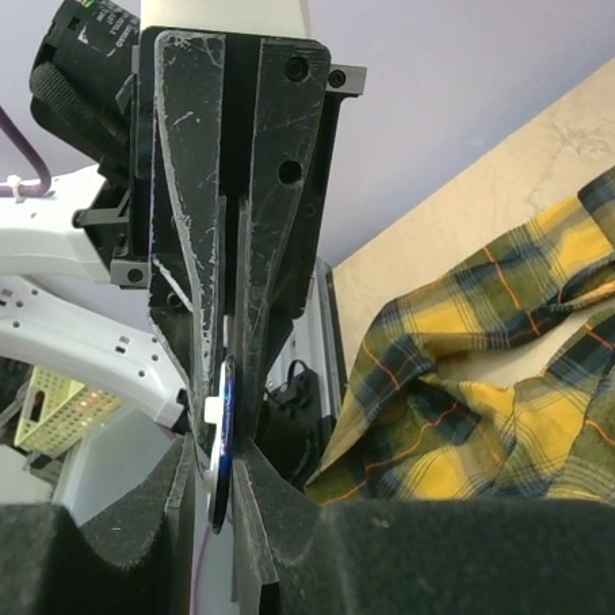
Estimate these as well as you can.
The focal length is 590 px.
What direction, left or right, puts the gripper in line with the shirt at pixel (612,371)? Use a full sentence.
Relative to my fingers, the shirt at pixel (612,371) is on my right.
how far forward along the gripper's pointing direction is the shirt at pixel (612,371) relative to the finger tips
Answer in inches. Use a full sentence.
Along the tool axis, the shirt at pixel (612,371) sits beyond the tool tip by 5.2 inches.
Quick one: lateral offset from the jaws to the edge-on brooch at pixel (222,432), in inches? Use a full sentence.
Laterally, the edge-on brooch at pixel (222,432) lies away from the gripper tips by 0.1 inches to the right.
